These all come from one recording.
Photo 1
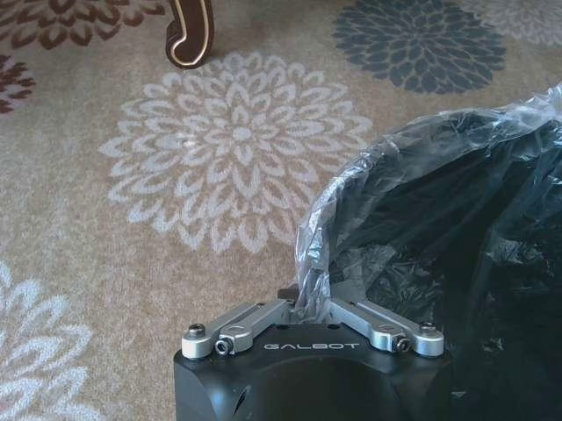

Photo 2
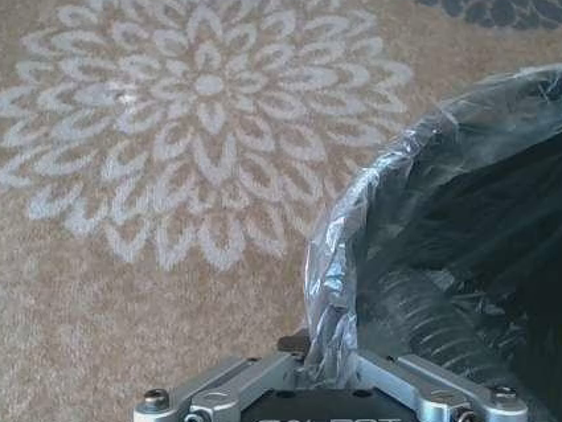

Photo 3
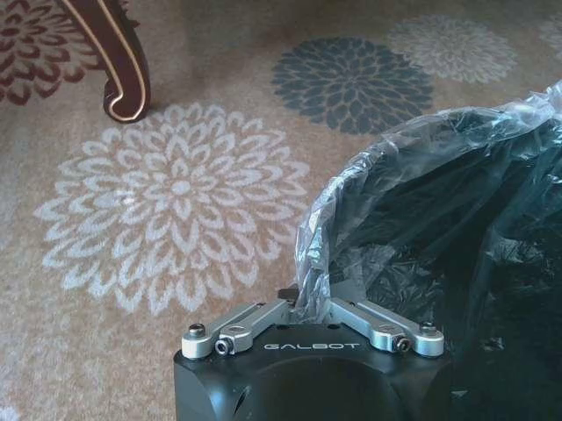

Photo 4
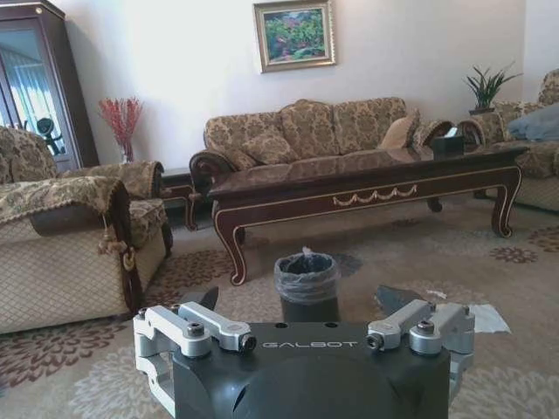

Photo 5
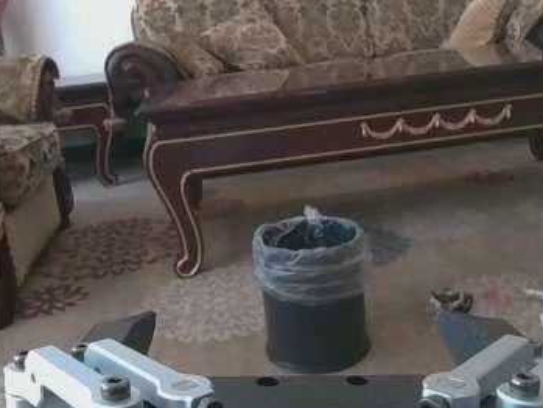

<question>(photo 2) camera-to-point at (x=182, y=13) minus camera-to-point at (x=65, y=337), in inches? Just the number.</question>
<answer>8</answer>
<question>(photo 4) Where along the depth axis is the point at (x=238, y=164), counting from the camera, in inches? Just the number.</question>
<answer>115</answer>
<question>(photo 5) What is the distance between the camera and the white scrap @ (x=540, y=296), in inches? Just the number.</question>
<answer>57</answer>
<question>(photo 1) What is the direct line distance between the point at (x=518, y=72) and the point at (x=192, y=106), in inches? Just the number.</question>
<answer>26</answer>
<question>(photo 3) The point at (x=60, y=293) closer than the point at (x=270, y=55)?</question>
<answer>yes</answer>
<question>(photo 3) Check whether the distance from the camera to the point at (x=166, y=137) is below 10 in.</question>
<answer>no</answer>
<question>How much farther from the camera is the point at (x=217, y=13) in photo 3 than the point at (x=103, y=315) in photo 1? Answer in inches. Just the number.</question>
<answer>21</answer>
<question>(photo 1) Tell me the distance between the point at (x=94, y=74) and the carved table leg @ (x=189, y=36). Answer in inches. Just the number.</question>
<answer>8</answer>
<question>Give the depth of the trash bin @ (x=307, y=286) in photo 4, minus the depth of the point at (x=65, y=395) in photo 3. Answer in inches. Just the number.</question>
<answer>31</answer>
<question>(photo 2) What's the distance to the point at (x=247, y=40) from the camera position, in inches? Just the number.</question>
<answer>24</answer>
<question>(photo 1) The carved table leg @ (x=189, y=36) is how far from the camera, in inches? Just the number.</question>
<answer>25</answer>
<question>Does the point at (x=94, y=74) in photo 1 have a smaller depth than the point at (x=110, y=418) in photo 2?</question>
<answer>no</answer>
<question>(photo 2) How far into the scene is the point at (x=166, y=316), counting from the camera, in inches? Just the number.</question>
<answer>17</answer>
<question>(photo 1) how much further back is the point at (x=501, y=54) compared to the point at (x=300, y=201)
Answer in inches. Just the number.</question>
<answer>8</answer>
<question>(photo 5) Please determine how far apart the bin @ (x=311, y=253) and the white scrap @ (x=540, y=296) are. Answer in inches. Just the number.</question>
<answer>25</answer>
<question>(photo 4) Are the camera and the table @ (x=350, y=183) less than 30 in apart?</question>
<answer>no</answer>
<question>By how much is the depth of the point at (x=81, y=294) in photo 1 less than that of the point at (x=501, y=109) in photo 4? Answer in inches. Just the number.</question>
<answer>85</answer>
